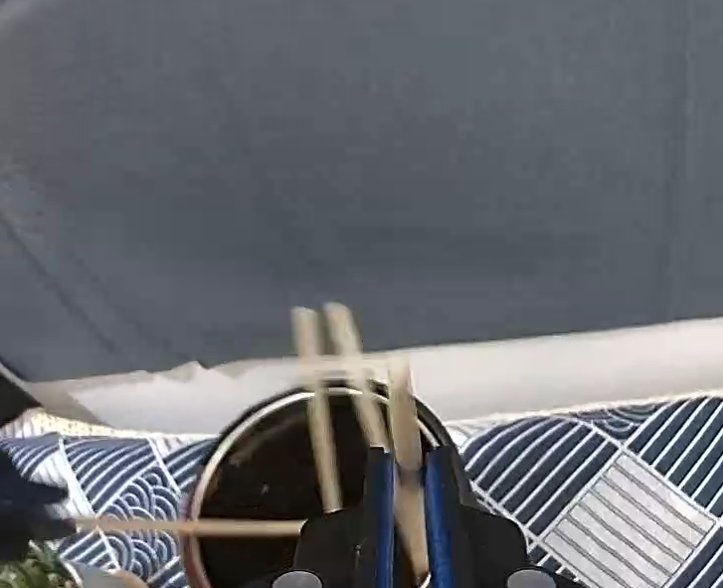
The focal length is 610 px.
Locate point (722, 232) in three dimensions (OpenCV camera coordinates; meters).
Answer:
(0.196, -0.035, 0.290)

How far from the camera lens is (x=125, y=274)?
14.83 inches

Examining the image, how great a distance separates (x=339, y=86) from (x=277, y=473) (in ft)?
0.533

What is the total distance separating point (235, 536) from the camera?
0.682 ft

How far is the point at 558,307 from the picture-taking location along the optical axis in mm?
359

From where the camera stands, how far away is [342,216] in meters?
0.317

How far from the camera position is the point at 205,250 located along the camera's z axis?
34.9 cm

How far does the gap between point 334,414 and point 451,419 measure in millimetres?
185

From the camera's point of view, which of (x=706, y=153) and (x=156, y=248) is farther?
(x=156, y=248)

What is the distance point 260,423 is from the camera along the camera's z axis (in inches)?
8.79

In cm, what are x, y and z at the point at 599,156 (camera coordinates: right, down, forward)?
(11.0, -6.5, 26.5)

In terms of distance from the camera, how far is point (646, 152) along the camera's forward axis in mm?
259

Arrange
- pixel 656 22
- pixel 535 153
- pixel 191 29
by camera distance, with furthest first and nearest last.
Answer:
pixel 535 153, pixel 191 29, pixel 656 22

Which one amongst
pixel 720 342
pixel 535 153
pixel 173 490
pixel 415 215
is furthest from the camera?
pixel 173 490

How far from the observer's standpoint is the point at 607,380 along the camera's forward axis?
368 mm

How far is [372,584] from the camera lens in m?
0.082

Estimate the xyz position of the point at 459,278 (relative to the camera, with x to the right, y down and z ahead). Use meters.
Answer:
(0.056, -0.009, 0.347)

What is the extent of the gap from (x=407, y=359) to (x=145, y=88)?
24.8 centimetres

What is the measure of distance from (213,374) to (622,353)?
302 mm

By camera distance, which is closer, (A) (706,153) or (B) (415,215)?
(A) (706,153)

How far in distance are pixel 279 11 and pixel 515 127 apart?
0.375ft

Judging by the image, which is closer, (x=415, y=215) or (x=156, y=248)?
(x=415, y=215)

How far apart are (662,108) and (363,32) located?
134 millimetres
